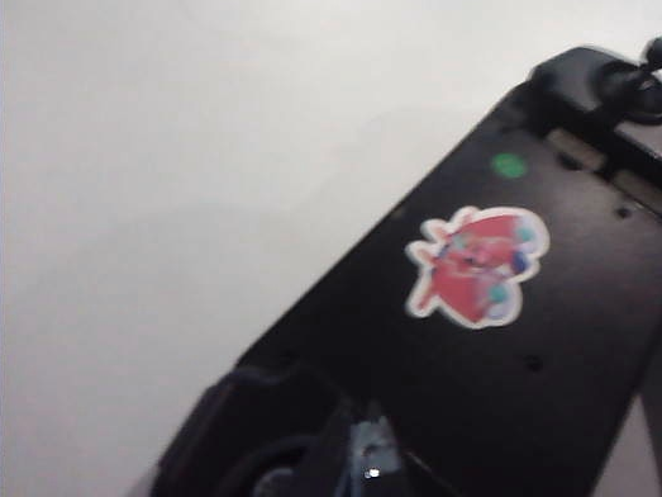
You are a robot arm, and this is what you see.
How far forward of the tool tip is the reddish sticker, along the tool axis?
The reddish sticker: 6.6 cm.

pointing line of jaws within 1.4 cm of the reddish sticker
No.

